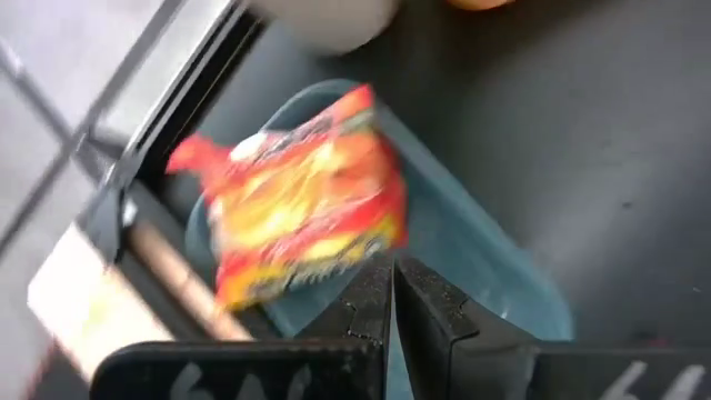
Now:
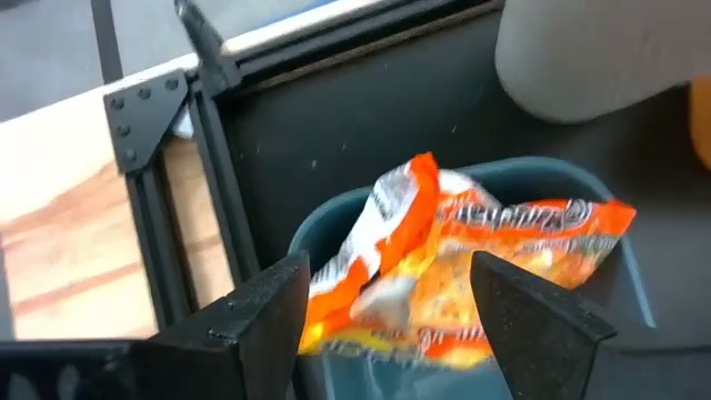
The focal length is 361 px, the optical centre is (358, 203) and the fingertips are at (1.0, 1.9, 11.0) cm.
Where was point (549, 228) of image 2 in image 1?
[324, 129]
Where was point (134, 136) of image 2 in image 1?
[101, 239]
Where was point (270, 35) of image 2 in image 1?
[149, 116]
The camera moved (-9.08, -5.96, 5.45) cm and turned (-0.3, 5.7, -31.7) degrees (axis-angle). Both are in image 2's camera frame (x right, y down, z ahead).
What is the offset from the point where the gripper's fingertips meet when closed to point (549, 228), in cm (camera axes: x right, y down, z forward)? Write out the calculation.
In image 1: (324, 129)
Lens distortion: small
With the camera's turn undone = (324, 129) rotated by (0.3, -5.7, 31.7) degrees = (334, 110)
Disparity in x = 334 - 549 = -215 px
Pixels from centre = 334 - 358 = -24 px
Depth = (focal length * move right - pixels from centre * move ahead) / disparity = (361 * (-9.08) - (-24) * 5.45) / (-215) = (-3277.88 - (-130.8)) / (-215) = -3147.08 / (-215) = 14.6 cm
Right of the camera = (x - centre x) * depth / focal length = (549 - 358) * 14.6 / 361 = 7.7 cm
Down from the camera = (y - centre y) * depth / focal length = (228 - 203) * 14.6 / 361 = 1.0 cm
Offset = (right, down, depth) - fingertips = (7.7, 1.0, 14.6) - (1.0, 1.9, 11.0) = (6.7, -0.9, 3.6) cm
Between the fingers? no
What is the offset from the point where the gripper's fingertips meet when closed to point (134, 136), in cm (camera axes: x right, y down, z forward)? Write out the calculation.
In image 1: (101, 239)
Lens distortion: small
With the camera's turn undone = (101, 239) rotated by (0.3, -5.7, 31.7) degrees = (66, 78)
Disparity in x = 66 - 134 = -68 px
Pixels from centre = 66 - 358 = -292 px
Depth = (focal length * move right - pixels from centre * move ahead) / disparity = (361 * (-9.08) - (-292) * 5.45) / (-68) = (-3277.88 - (-1591.4)) / (-68) = -1686.48 / (-68) = 24.8 cm
Right of the camera ≈ -15.5 cm
Down from the camera ≈ -4.7 cm
Offset = (right, down, depth) - fingertips = (-15.5, -4.7, 24.8) - (1.0, 1.9, 11.0) = (-16.5, -6.6, 13.8) cm
Between the fingers? no
